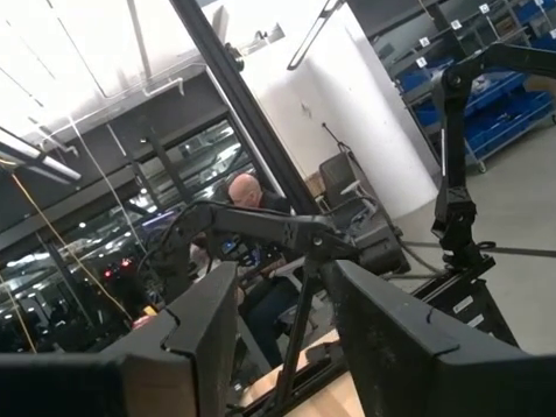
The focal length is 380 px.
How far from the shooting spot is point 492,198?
385.6 cm

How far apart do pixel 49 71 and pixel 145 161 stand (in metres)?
1.30

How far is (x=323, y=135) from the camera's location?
4457mm

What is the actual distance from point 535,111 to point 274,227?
5.31 metres

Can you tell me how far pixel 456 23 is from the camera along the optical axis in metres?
4.84

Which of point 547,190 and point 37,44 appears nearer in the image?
point 37,44

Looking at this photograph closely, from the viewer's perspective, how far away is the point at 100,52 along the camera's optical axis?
3.21 m

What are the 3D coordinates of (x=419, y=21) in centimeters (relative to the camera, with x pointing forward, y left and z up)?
(481.4, -175.5, 233.7)

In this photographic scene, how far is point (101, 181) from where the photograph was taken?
400.6 cm

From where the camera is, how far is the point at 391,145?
4442mm

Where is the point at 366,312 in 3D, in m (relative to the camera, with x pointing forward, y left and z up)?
(0.082, -0.019, -0.023)

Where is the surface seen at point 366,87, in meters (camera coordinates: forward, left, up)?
(4.464, -1.023, 1.403)

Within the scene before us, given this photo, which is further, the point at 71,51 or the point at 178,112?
the point at 178,112

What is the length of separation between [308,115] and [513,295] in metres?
2.92

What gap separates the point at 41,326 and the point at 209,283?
4595 mm

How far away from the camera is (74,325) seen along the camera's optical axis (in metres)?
3.85

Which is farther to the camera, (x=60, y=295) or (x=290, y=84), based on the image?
(x=290, y=84)

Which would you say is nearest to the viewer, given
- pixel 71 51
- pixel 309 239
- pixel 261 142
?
pixel 309 239

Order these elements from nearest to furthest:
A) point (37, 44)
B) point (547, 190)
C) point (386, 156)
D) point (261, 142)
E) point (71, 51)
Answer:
point (261, 142) → point (37, 44) → point (71, 51) → point (547, 190) → point (386, 156)

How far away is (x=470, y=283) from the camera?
0.76 metres

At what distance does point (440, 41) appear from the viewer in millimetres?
4825

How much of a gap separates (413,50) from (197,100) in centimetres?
274.6

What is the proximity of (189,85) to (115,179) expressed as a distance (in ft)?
4.46
